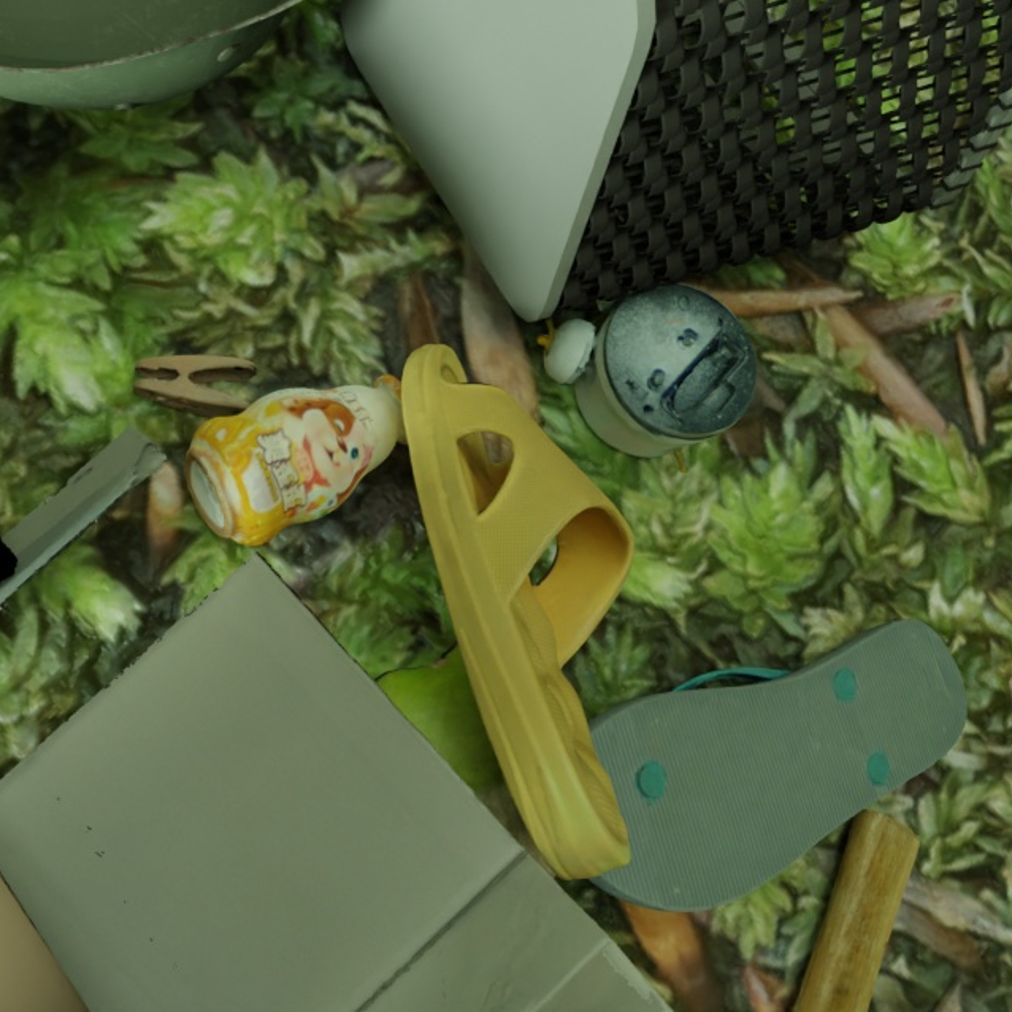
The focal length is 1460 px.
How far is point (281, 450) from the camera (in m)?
0.652
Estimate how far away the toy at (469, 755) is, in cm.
66.9
